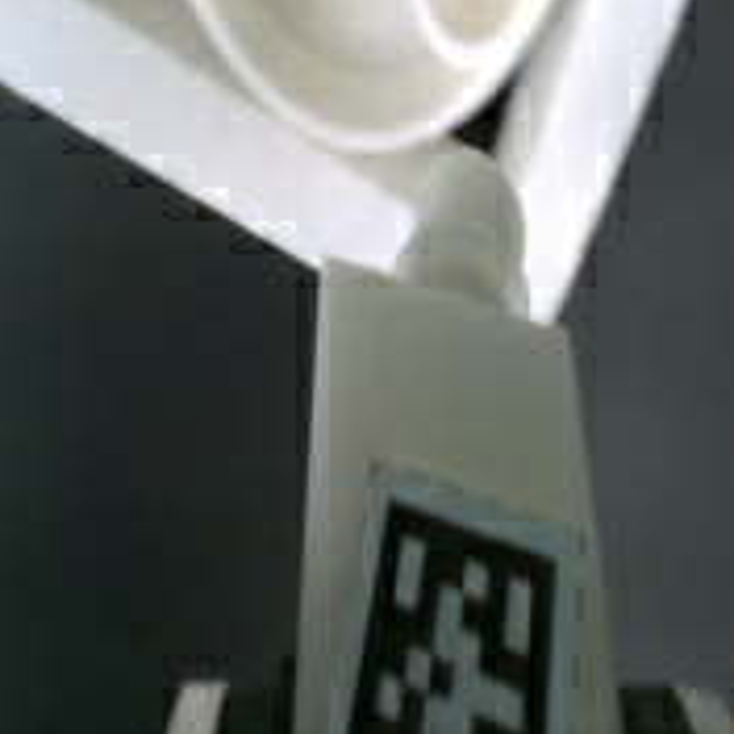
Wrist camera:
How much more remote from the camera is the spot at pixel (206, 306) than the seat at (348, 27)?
~50mm
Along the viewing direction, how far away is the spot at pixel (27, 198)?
~216mm
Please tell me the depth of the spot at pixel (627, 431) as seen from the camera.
~233mm
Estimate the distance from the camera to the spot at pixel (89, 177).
~212mm
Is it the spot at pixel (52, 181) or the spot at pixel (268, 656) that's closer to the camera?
the spot at pixel (52, 181)
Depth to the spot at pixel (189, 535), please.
~270mm
